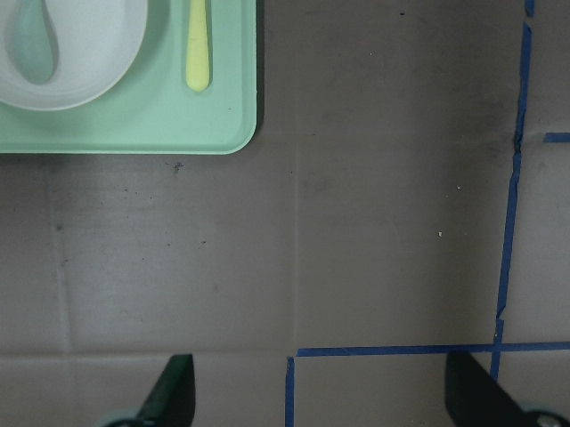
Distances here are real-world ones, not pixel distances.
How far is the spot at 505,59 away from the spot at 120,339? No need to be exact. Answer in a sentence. distance from the spot at 505,59 to the spot at 120,339 is roughly 50 centimeters
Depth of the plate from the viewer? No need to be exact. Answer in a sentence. Seen from the camera, the plate lies at a depth of 40 centimeters.
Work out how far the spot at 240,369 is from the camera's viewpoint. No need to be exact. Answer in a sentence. Seen from the camera, the spot at 240,369 lies at a depth of 46 centimeters.
